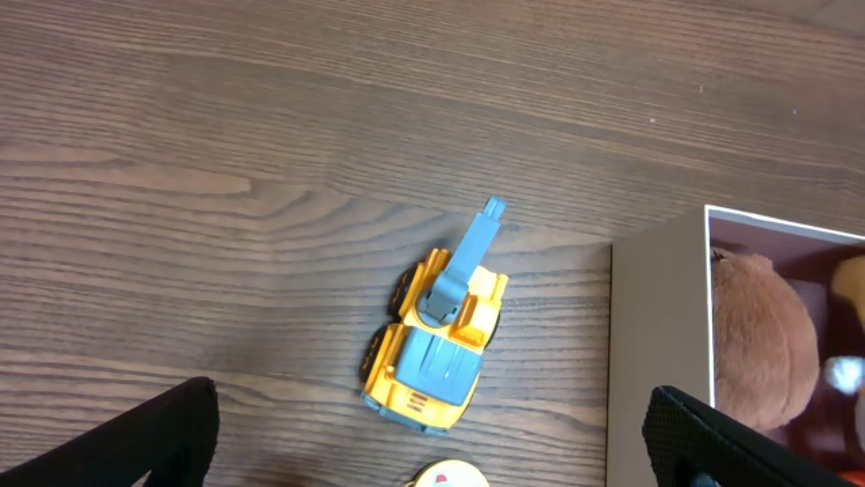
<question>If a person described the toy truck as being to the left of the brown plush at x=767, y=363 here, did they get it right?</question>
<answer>yes</answer>
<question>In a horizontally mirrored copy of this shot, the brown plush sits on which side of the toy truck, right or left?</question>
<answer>left</answer>
